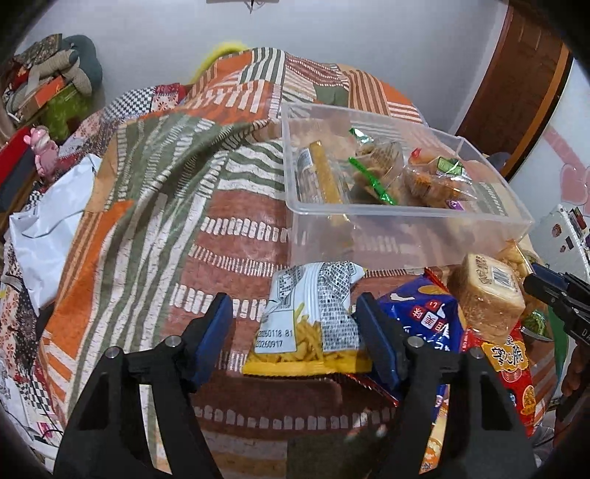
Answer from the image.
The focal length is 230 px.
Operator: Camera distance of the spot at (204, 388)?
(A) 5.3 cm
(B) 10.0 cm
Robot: (B) 10.0 cm
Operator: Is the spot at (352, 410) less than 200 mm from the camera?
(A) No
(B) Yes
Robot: (B) Yes
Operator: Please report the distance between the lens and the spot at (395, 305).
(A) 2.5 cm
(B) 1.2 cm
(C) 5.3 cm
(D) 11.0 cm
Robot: (D) 11.0 cm
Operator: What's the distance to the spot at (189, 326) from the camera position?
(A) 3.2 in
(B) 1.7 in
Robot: (A) 3.2 in
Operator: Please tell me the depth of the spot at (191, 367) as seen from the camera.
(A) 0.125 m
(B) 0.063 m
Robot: (B) 0.063 m
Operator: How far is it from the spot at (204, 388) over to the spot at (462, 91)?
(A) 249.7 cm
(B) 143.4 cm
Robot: (A) 249.7 cm
